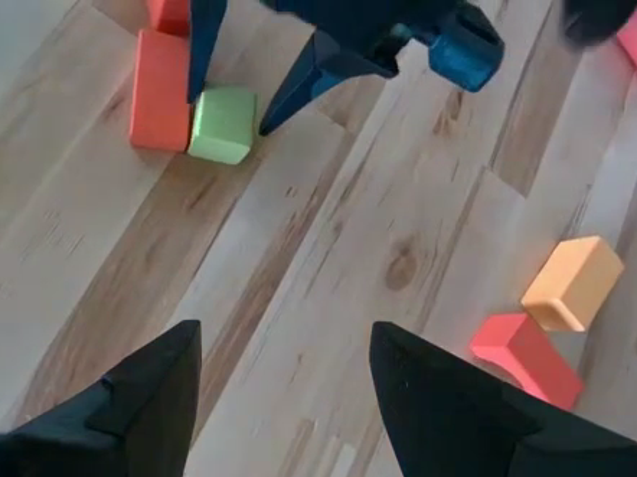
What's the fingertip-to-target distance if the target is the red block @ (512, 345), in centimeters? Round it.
22

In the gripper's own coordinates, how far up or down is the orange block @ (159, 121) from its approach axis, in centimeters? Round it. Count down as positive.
-4

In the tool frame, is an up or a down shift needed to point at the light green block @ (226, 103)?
up

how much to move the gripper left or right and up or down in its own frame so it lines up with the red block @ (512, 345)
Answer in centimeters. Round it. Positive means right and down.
14, 8

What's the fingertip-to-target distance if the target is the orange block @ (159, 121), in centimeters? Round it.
17

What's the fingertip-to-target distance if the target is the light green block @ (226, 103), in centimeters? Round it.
17

